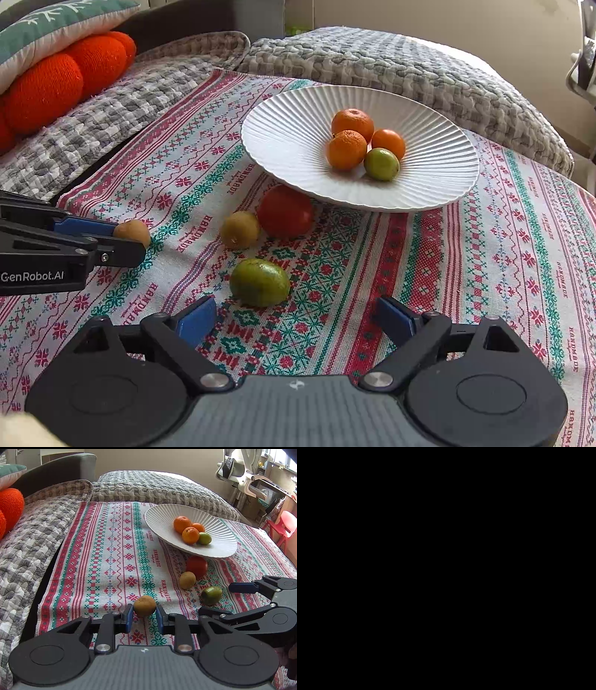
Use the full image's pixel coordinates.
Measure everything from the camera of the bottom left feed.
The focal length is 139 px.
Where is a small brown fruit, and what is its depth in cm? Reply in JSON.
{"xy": [145, 605], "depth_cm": 15.1}
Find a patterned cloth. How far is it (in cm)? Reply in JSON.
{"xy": [111, 564], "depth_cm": 22.4}
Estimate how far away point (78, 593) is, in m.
0.184
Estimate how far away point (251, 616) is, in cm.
10.5
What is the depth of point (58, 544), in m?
0.233
